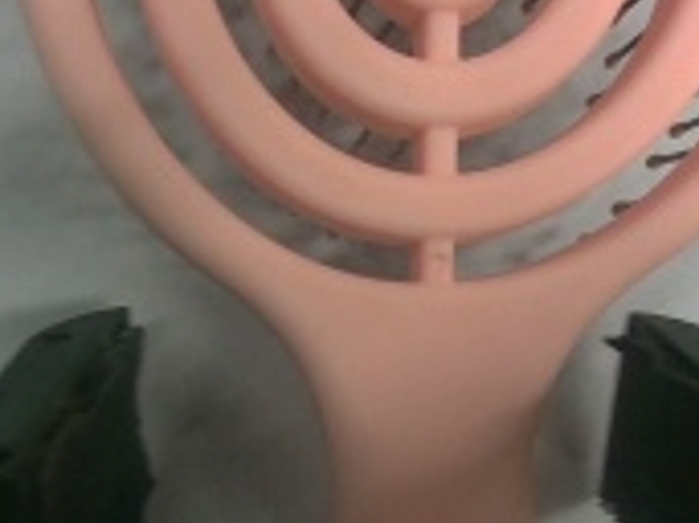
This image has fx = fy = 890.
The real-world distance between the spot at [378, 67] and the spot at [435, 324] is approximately 0.023 m.
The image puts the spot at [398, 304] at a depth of 0.080 m.
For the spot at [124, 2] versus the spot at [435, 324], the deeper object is the spot at [124, 2].
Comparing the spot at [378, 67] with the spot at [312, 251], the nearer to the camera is the spot at [378, 67].
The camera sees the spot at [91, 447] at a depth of 0.073 m.
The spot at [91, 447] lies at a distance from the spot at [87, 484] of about 0.003 m.
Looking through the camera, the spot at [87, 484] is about 0.072 m away.
